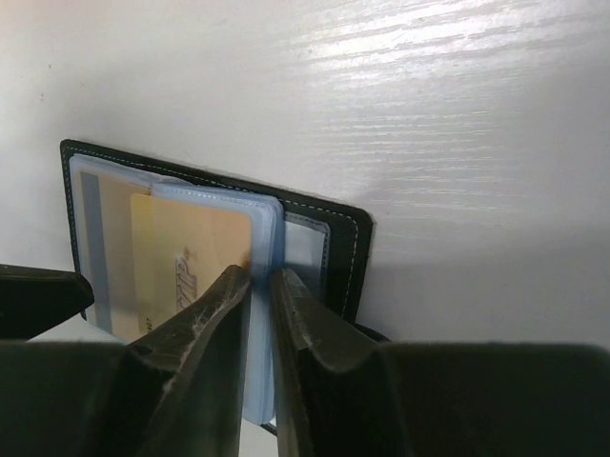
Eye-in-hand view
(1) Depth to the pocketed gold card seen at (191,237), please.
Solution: 166 millimetres.
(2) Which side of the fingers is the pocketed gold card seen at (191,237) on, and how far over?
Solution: I'd say 28 millimetres to the left.
